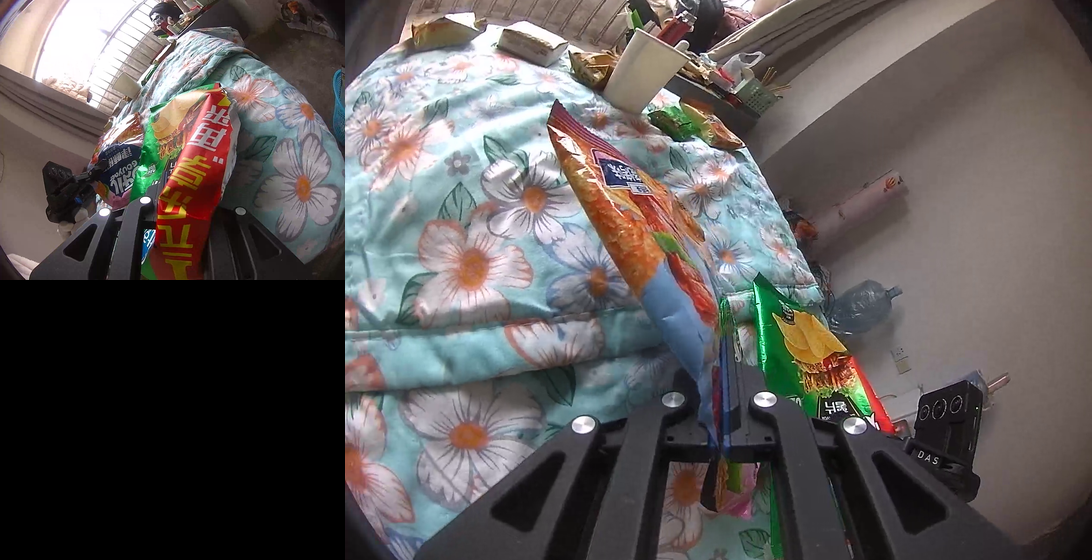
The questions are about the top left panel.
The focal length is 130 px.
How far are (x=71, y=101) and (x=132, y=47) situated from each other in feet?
4.518

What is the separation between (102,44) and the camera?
1.565 metres

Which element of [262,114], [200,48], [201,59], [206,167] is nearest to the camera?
[206,167]

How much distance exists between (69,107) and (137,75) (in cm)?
140.0

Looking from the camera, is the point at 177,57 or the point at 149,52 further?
the point at 149,52

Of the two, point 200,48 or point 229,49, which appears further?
point 200,48

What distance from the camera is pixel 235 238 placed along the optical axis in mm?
53

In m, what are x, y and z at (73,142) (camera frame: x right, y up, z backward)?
(-1.076, 0.000, -1.183)

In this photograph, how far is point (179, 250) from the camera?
53mm

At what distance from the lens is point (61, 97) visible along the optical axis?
937 mm

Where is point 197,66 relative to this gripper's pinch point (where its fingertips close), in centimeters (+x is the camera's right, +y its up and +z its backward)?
(4.0, 15.7, -5.4)

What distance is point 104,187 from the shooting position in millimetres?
214

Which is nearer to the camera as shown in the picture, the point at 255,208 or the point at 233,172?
the point at 255,208

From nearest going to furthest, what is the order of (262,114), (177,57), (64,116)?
(262,114) → (177,57) → (64,116)

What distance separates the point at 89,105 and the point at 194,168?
1406mm

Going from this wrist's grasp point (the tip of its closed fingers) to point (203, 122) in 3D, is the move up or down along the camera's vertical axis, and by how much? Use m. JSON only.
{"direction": "up", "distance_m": 0.051}

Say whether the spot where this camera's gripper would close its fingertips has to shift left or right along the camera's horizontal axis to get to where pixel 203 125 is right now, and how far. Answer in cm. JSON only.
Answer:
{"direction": "right", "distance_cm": 2.1}

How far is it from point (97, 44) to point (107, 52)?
11.69 inches

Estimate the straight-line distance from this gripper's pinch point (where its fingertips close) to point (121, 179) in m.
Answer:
0.115

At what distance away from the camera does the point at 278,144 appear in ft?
0.259

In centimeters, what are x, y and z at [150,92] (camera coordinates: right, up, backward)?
(-5.1, 12.1, -30.5)

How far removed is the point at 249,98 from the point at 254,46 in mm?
1055

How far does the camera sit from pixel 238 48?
14.3cm

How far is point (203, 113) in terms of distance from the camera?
9.7cm

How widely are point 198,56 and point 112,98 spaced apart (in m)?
2.484

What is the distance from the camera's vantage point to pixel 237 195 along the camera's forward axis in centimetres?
9.1

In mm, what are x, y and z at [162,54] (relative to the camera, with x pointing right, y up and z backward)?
(-25, 269, -340)
